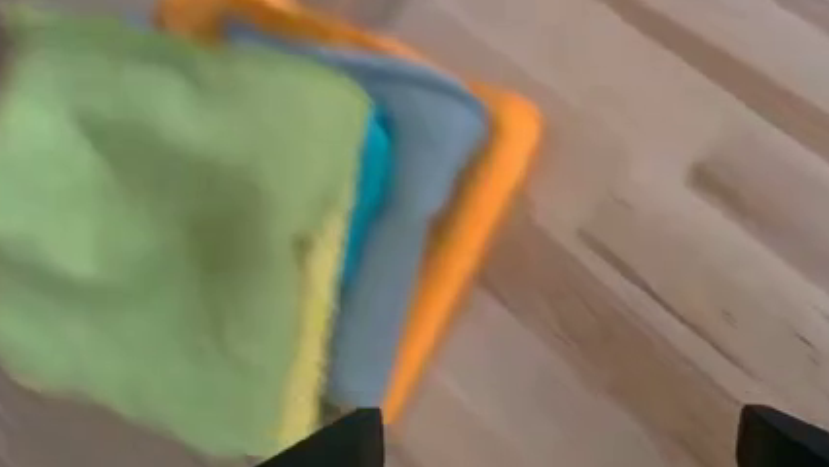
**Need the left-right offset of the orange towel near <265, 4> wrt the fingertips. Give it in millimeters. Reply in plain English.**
To be in line with the orange towel near <265, 4>, the fingertips should slide 117 millimeters to the left.

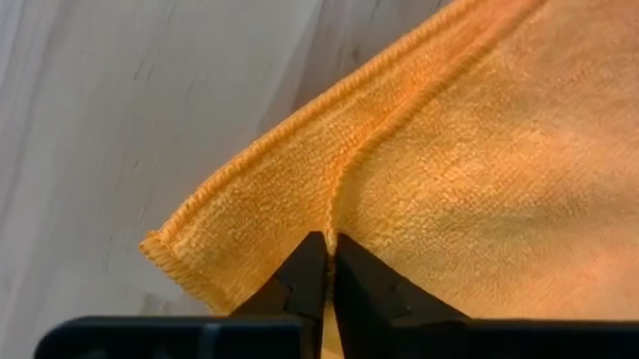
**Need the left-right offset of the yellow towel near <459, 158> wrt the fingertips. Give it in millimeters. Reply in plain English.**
To be in line with the yellow towel near <459, 158>, the fingertips should slide 40 millimeters to the right.

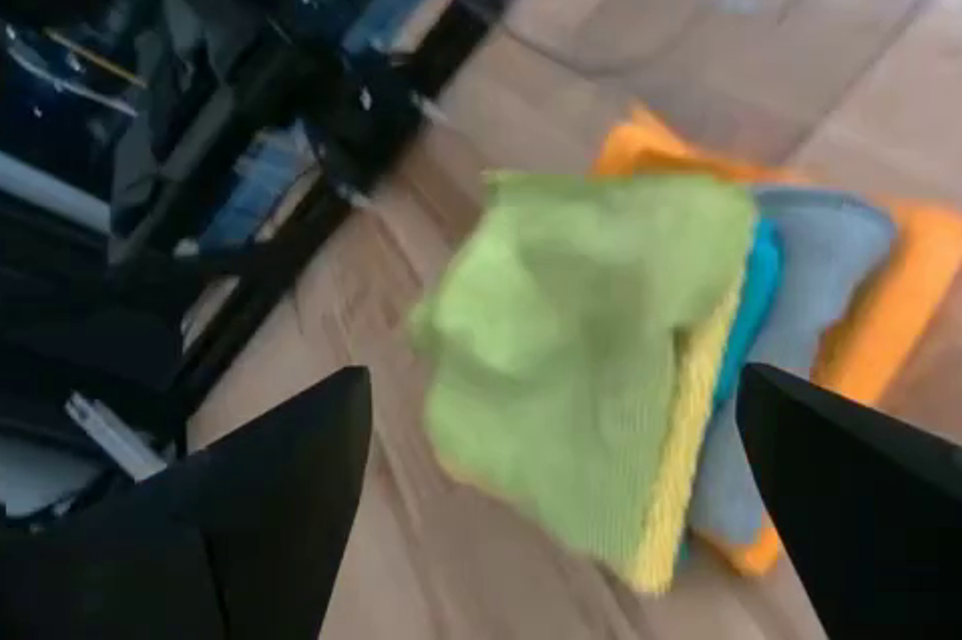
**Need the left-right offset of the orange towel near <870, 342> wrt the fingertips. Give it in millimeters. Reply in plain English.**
To be in line with the orange towel near <870, 342>, the fingertips should slide 125 millimeters to the right.

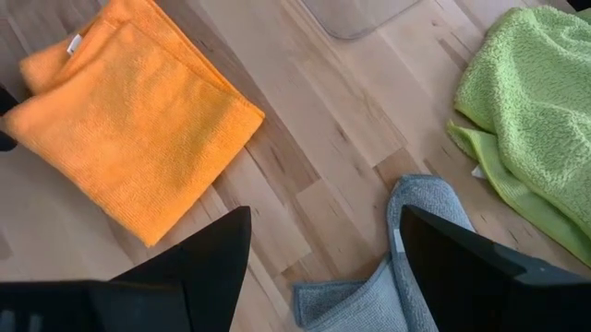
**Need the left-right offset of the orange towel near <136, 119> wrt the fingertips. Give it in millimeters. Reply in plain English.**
To be in line with the orange towel near <136, 119>, the fingertips should slide 162 millimeters to the left.

